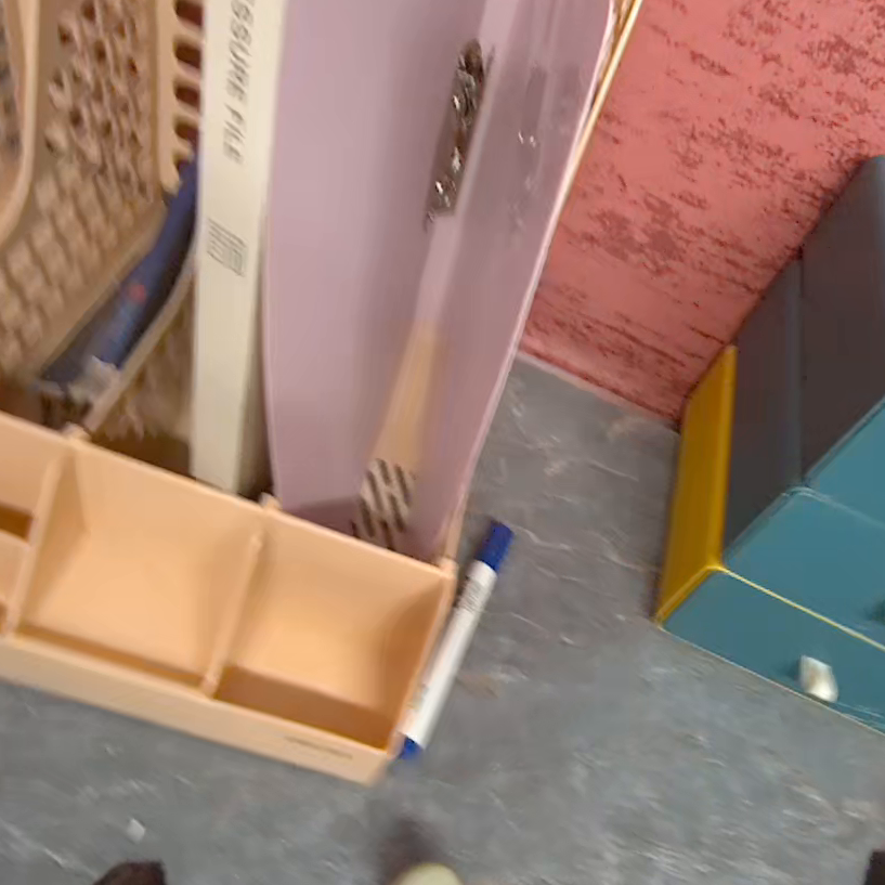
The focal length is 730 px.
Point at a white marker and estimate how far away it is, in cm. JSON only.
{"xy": [478, 576], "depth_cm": 42.5}
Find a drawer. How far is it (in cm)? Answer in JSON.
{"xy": [818, 554], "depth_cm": 38.5}
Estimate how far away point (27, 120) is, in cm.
33.6
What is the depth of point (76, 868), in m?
0.295
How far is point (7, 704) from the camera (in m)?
0.317
